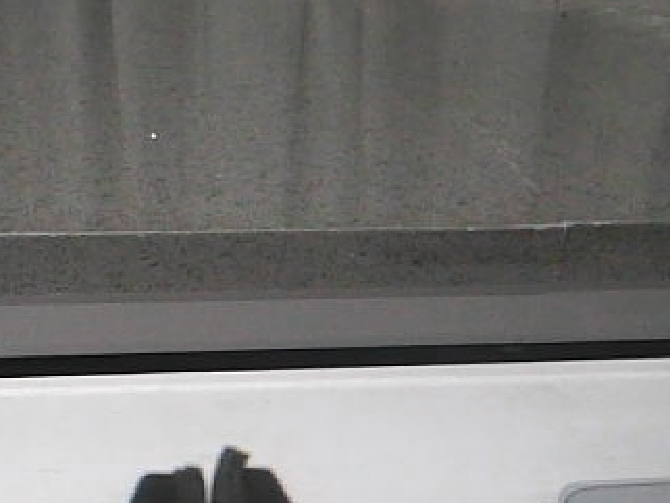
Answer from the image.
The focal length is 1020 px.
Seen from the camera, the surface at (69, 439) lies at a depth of 0.539 meters.
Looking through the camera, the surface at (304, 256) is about 0.586 meters away.
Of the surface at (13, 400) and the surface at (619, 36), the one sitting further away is the surface at (619, 36).
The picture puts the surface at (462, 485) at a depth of 0.540 meters.
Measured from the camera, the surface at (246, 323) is 0.609 meters away.
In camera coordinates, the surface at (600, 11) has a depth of 1.120 meters.
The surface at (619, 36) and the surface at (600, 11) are 0.101 meters apart.
